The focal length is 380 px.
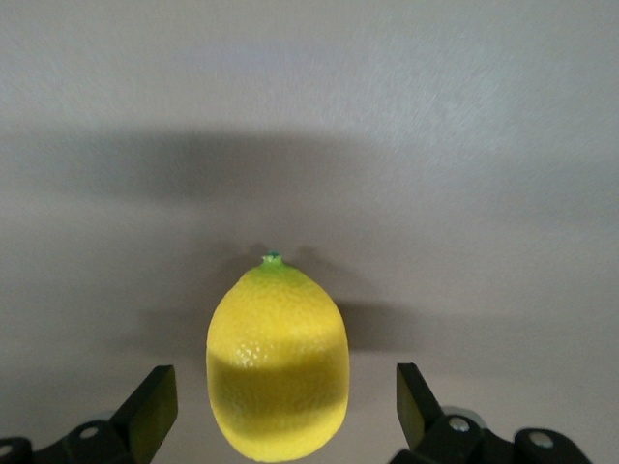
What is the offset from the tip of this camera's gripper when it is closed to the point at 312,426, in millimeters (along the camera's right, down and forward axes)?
(11, 13, -23)

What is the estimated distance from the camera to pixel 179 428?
20.9cm

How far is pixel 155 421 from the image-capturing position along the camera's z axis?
12.9 centimetres

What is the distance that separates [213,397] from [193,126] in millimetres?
116

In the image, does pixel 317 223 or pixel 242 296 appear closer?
pixel 242 296

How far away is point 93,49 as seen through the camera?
0.524 ft

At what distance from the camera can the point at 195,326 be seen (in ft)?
0.63

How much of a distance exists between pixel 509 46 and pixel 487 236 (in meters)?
0.08

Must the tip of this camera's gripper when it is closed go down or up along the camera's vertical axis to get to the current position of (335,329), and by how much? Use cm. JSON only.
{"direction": "up", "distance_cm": 2.1}

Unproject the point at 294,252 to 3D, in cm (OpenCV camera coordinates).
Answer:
(-0.8, 0.9, 18.1)

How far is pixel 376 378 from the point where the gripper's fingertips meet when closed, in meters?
0.06

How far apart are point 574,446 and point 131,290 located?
18.5 cm

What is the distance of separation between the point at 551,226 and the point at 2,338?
0.932 feet

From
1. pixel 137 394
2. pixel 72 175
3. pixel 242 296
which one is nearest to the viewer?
pixel 137 394

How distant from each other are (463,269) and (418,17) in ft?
0.37

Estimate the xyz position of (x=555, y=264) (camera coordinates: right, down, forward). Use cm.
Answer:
(11.8, 1.5, 18.0)

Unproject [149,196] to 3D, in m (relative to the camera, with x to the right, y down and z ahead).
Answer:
(-0.076, -0.017, 0.176)

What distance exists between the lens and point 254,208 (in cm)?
17.6

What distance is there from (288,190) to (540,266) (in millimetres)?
127

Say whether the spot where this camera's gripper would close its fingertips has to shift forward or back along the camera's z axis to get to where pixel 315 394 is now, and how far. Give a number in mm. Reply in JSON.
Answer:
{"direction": "back", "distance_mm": 24}

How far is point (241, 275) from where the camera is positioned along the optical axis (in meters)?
0.18

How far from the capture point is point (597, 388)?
0.644 feet

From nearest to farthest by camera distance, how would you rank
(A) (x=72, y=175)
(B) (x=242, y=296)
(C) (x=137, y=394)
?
(C) (x=137, y=394) < (B) (x=242, y=296) < (A) (x=72, y=175)

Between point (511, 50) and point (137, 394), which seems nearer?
point (137, 394)

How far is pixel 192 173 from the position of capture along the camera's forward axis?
172 millimetres

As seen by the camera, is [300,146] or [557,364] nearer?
[300,146]

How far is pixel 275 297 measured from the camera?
5.80 inches
